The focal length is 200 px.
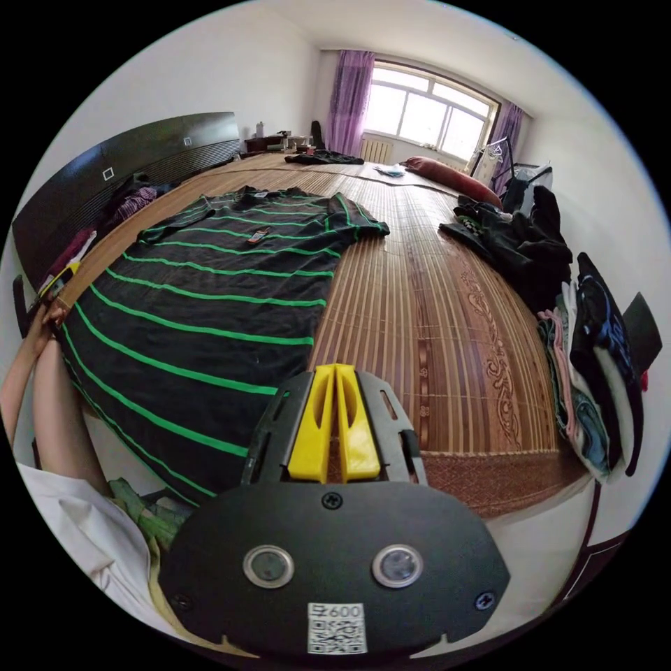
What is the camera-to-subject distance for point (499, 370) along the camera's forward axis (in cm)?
24.0

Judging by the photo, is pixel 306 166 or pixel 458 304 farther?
pixel 306 166

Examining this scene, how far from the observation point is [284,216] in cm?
53.0

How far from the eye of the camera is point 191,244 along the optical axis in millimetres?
415

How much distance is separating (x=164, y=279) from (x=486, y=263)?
83.6cm

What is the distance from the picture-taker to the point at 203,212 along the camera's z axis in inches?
20.99

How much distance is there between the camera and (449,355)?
0.27 m

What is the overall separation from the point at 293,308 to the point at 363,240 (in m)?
0.30

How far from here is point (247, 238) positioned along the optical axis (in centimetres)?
45.1

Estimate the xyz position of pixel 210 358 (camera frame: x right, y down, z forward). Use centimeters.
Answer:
(-18.0, 2.3, 25.8)

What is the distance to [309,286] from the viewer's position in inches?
13.77

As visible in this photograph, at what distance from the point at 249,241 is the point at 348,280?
0.934 feet

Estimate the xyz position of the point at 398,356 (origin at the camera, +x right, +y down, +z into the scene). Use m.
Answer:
(0.098, 0.020, 0.286)

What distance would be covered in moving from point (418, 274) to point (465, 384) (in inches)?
10.49

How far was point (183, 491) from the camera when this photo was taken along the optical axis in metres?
0.16

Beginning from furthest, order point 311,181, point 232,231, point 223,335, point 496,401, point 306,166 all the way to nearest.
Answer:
1. point 306,166
2. point 311,181
3. point 232,231
4. point 223,335
5. point 496,401

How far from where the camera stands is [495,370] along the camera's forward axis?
240mm

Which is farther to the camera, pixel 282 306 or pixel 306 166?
pixel 306 166

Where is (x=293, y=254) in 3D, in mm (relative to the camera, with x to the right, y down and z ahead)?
(-85, -194, 402)

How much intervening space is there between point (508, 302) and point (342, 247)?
16.48 inches

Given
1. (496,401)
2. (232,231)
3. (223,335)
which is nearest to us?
(496,401)

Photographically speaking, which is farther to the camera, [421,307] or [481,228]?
[481,228]

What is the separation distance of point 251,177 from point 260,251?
881 mm
